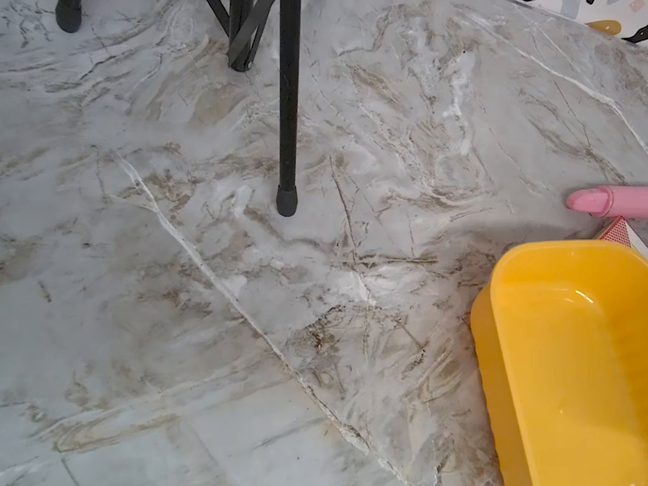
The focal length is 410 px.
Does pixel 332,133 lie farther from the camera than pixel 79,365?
Yep.
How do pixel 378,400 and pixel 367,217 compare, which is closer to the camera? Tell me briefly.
Closer: pixel 378,400
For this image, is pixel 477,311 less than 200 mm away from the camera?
Nope.
